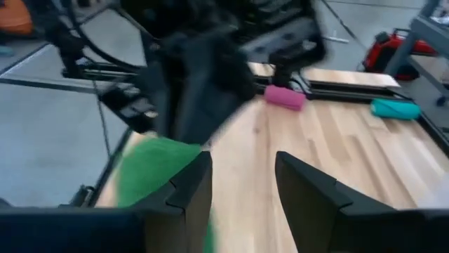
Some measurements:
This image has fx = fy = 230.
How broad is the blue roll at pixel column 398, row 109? 47 millimetres
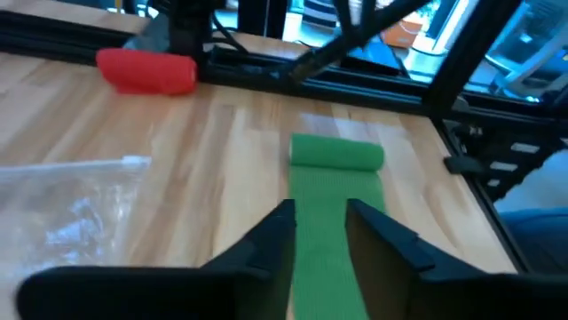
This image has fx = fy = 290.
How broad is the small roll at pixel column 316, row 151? 34 millimetres
